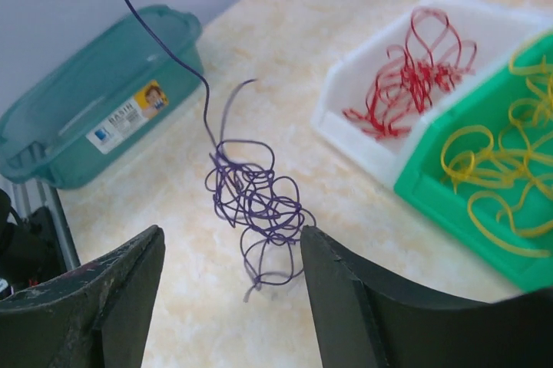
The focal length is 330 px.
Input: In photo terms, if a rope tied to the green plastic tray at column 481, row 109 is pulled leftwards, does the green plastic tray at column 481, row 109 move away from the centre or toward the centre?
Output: toward the centre
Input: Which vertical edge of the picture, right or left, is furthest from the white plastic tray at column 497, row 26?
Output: left
